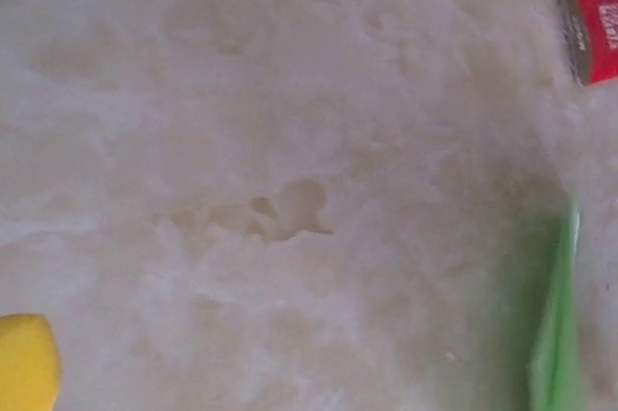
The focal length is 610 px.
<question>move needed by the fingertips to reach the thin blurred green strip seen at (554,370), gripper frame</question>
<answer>It's 12.4 centimetres right, 23.5 centimetres down and 20.9 centimetres forward.</answer>
